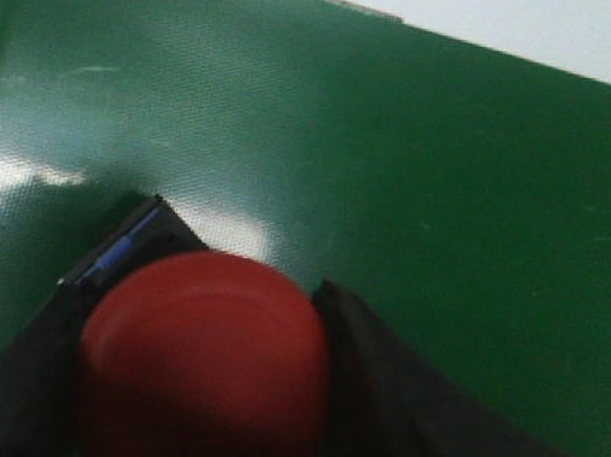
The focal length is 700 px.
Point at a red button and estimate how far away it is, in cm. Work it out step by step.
Position in the image: (202, 391)
Edge pixels: (78, 383), (325, 394)
Apparent span = sqrt((325 - 78)^2 + (394 - 383)^2) = 247 px
Physical span: about 3.8 cm
Distance = focal length * physical span / apparent span = 700 * 3.8 / 247 = 10.8 cm
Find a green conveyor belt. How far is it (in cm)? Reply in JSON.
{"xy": [387, 165], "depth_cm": 18.8}
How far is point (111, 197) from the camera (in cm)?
17.8
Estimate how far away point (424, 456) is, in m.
0.076
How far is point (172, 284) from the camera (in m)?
0.108
